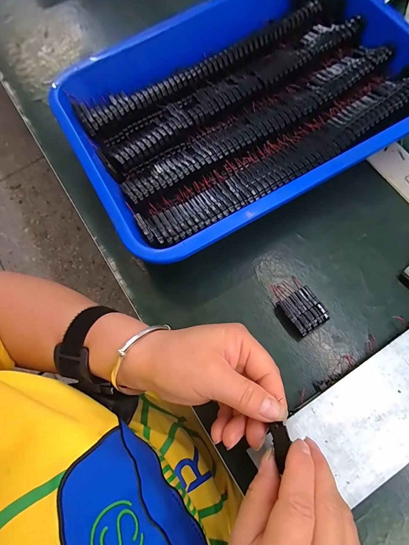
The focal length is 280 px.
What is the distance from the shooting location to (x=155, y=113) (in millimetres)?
357

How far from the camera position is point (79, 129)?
346mm

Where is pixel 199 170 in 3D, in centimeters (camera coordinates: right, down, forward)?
(-0.1, -9.6, 30.5)

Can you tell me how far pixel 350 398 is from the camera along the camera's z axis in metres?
0.204

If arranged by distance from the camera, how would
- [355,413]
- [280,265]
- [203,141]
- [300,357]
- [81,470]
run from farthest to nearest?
1. [203,141]
2. [280,265]
3. [300,357]
4. [355,413]
5. [81,470]

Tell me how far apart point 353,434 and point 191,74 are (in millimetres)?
397

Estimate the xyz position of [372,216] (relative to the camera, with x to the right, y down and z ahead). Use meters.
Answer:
(0.175, -0.053, 0.284)

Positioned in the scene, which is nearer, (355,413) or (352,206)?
(355,413)

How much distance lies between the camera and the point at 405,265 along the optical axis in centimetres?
25.5

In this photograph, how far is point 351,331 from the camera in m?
0.241

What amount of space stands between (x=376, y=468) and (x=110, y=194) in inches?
13.13

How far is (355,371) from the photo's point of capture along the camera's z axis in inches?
8.33

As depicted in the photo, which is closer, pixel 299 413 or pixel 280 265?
pixel 299 413

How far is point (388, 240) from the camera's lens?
10.65 inches

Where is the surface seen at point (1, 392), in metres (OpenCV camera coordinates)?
(-0.125, 0.078, 0.178)

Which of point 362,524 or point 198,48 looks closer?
point 362,524

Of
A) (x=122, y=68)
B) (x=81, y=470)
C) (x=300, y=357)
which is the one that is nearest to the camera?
(x=81, y=470)

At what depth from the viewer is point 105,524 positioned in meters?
0.162

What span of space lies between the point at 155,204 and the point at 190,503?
281 mm

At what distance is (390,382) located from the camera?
0.203m

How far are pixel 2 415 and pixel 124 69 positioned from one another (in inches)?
14.63

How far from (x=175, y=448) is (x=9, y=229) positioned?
5.077 feet

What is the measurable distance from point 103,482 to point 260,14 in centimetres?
51.9
